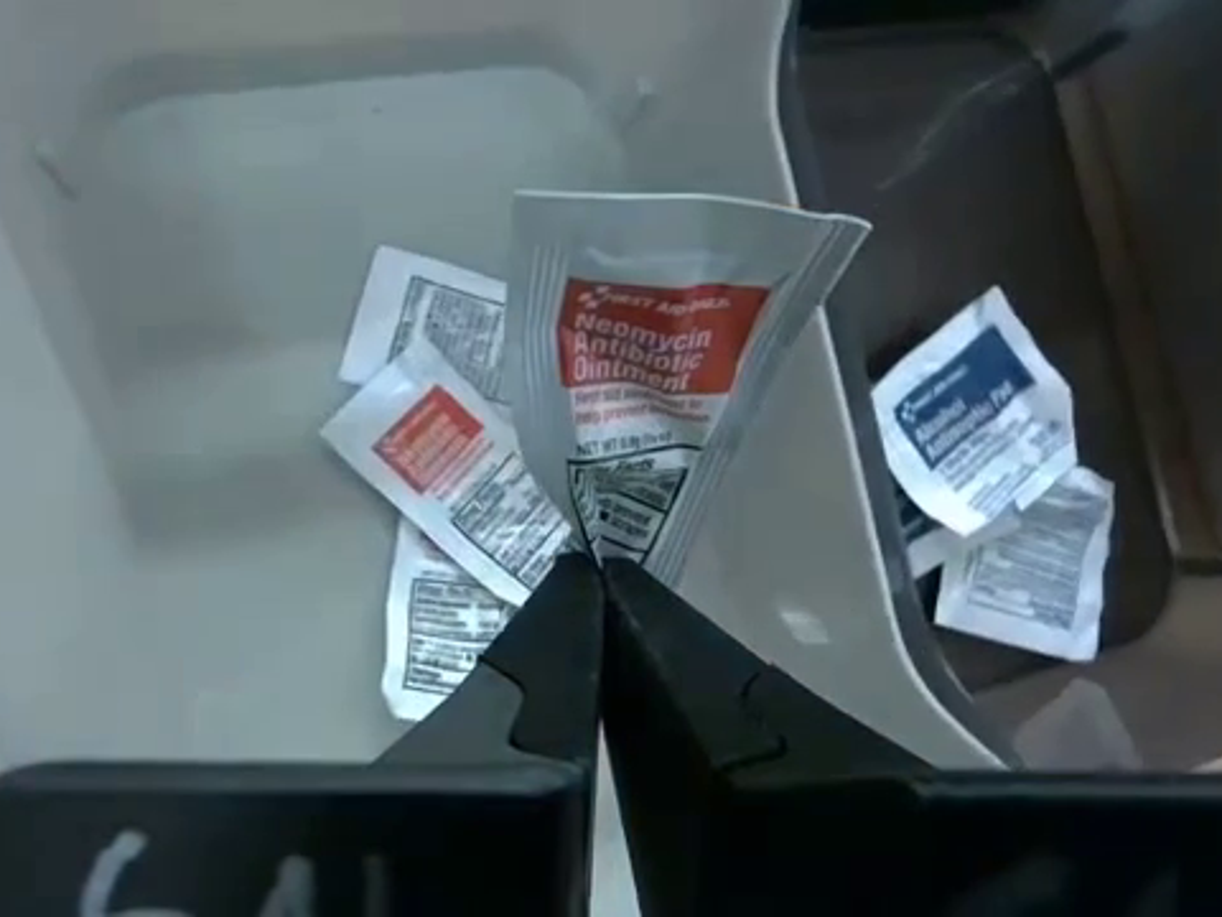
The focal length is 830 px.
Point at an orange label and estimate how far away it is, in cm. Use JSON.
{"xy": [658, 340], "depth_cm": 10.3}
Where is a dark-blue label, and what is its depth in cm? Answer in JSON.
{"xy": [986, 378], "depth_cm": 20.8}
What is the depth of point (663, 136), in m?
0.186
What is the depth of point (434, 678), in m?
0.179
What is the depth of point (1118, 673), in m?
0.226
